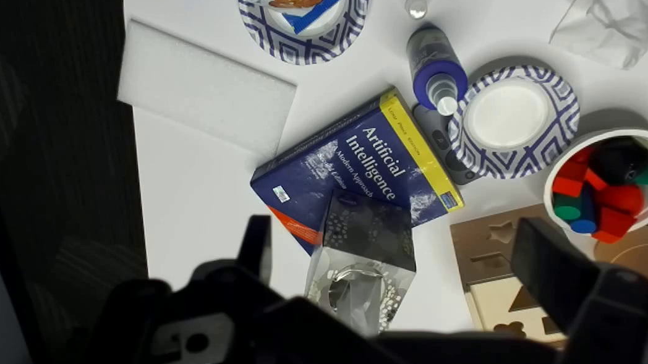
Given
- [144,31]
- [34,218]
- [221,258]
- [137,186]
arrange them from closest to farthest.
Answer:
[144,31] → [221,258] → [137,186] → [34,218]

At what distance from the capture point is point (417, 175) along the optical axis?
60.7cm

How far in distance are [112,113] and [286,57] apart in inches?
46.25

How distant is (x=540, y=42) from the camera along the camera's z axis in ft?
1.78

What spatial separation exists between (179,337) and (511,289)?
551mm

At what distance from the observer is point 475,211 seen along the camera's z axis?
0.68 meters

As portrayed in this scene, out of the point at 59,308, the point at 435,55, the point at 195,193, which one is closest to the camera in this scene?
the point at 435,55

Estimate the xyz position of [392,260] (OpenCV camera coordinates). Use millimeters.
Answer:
(80, 92, 535)

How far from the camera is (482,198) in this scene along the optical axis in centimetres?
66.6

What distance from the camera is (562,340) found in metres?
0.61

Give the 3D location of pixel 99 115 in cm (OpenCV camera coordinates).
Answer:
(-76.7, -22.9, 152.4)

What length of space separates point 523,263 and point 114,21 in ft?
4.86

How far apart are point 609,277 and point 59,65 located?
65.71 inches

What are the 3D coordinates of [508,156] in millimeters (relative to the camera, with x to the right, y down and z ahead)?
(245, -35, 613)

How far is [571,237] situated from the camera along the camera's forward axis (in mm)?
682

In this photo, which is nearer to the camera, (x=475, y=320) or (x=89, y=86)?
(x=475, y=320)

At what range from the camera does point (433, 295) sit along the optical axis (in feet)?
2.54

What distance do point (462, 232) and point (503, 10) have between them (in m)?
0.31

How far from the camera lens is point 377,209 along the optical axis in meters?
0.61

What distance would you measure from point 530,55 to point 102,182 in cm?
156.0

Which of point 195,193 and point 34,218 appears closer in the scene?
point 195,193

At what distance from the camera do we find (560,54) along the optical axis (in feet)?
1.80

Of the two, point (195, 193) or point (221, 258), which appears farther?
point (221, 258)
